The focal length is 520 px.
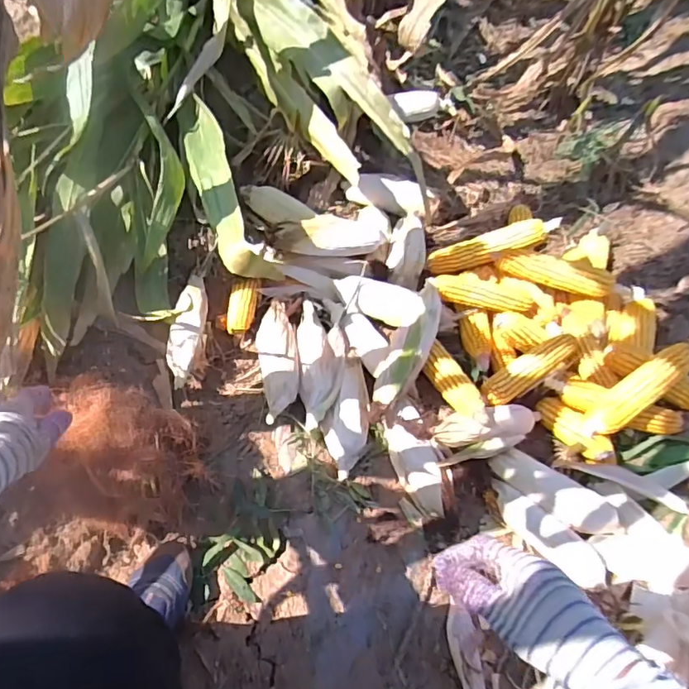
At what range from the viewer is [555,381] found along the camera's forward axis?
84.0 centimetres

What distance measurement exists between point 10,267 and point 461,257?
0.796 metres

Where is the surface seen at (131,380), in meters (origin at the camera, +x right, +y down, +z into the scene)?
(-0.339, 0.057, 0.786)

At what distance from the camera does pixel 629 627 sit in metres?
0.622

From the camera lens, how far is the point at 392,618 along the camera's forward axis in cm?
69.3

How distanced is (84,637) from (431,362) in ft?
2.209

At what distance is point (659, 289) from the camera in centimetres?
102.2

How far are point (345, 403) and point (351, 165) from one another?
40.1 centimetres

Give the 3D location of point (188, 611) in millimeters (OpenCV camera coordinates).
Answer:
(-209, 357, 633)

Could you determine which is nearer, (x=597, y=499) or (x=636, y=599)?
(x=636, y=599)

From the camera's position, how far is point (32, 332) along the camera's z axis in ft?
2.310

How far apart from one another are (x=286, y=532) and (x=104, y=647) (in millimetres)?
477

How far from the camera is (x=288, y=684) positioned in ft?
2.043

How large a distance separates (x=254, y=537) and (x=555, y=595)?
1.536 ft

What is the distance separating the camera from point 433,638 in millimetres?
688

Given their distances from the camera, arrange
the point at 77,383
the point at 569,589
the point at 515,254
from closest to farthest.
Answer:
1. the point at 569,589
2. the point at 77,383
3. the point at 515,254

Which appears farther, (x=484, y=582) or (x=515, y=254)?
(x=515, y=254)

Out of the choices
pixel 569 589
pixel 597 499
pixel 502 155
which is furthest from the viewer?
pixel 502 155

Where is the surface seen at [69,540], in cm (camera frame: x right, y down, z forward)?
(-37.3, 26.5, 63.2)

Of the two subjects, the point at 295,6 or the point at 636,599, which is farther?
the point at 295,6

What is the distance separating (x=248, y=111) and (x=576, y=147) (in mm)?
686

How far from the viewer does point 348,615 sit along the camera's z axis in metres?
0.683

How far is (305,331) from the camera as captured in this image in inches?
34.31
